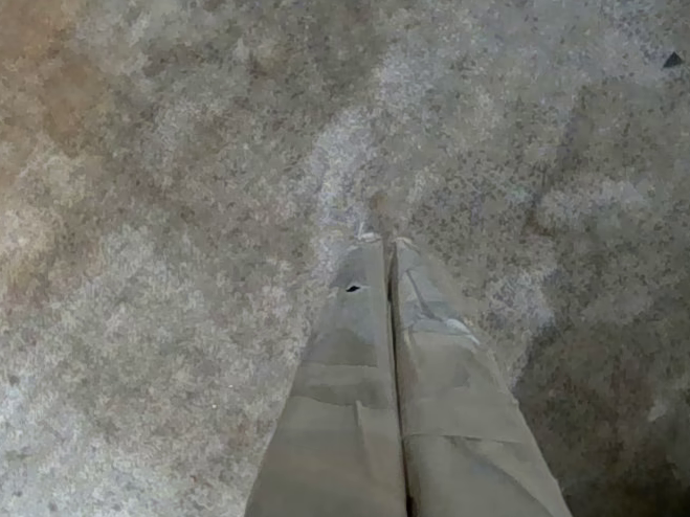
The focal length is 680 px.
Along the camera's viewing axis, the surface at column 295, row 230 is 0.53 meters out.
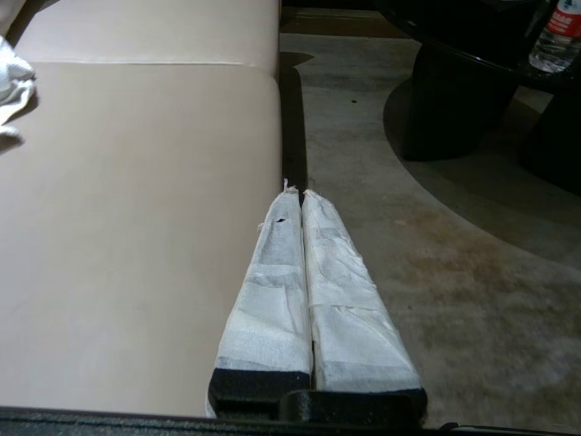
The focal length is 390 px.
Along the camera's viewing axis, the surface at column 554, row 250 is 1.03 meters out.
